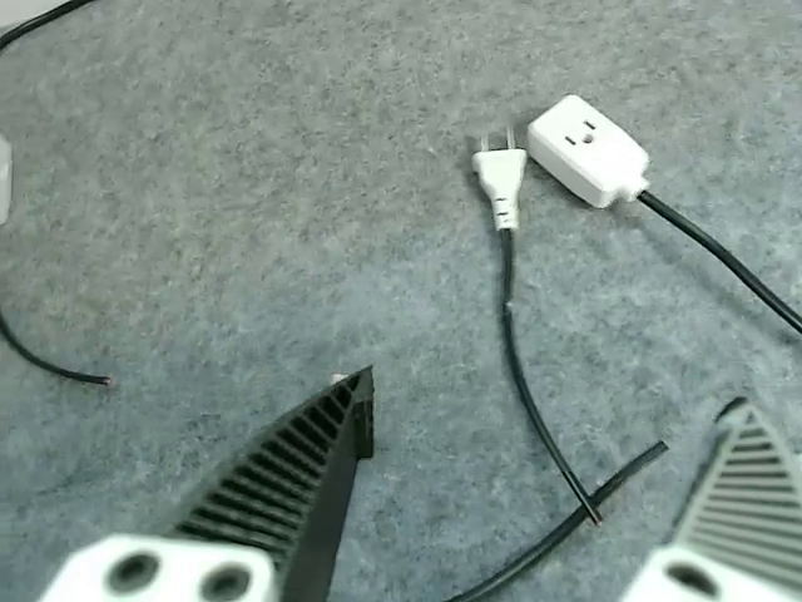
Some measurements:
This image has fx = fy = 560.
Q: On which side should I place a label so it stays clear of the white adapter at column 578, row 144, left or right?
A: left
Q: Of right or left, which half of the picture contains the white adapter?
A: right
